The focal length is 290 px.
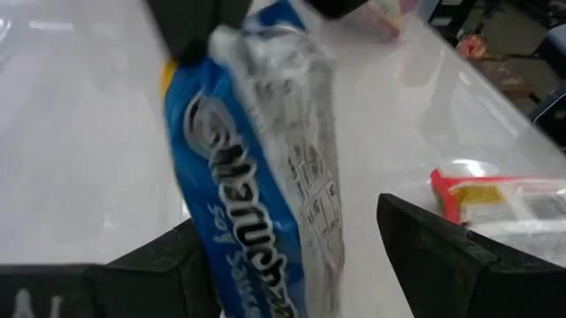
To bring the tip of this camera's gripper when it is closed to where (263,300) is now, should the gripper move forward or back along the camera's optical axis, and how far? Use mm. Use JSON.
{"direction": "back", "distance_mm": 37}

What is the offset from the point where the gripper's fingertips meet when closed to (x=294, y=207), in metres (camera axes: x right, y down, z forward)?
(-0.008, -0.009, -0.044)

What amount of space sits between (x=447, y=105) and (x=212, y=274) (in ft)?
1.041

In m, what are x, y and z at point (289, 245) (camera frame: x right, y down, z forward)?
(0.001, 0.019, 0.067)

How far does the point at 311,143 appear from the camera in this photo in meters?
0.074

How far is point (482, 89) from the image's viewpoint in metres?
0.334

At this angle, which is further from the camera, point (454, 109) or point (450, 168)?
point (454, 109)

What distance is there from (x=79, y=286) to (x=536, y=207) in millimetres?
242

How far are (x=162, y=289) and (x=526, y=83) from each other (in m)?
2.536

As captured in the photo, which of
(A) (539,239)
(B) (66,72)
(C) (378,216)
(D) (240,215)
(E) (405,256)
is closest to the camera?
(D) (240,215)

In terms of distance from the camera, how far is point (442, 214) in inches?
8.40

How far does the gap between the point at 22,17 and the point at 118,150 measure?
0.271m

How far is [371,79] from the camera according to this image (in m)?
0.329

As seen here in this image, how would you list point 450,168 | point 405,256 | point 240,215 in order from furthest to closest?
point 450,168
point 405,256
point 240,215

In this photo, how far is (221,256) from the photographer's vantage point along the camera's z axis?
0.067m

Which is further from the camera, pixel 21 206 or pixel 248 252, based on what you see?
pixel 21 206

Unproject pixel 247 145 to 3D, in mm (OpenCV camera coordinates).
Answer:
(-8, -3, 58)

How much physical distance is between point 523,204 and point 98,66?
0.389 metres

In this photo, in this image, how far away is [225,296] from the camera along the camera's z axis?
75mm

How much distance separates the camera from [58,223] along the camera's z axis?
7.23 inches

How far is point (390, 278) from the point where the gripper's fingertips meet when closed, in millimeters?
107

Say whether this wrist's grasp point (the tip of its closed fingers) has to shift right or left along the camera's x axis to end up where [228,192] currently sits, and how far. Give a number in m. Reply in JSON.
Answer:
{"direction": "left", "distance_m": 0.022}

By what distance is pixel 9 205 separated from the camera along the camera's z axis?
18.8 cm

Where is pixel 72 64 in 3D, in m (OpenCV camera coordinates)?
(-0.220, -0.102, 0.293)

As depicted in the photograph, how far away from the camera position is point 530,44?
7.707 feet

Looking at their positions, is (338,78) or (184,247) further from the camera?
(338,78)

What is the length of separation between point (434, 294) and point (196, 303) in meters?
0.060
